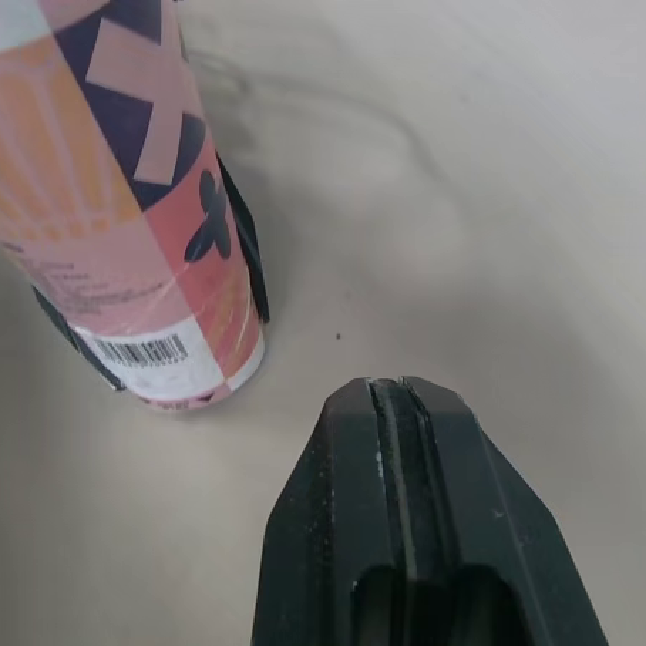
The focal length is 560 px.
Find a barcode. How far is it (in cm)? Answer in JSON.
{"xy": [161, 352], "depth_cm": 16.5}
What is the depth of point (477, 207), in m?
0.246
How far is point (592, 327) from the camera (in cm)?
21.2
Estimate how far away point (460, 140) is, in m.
0.267
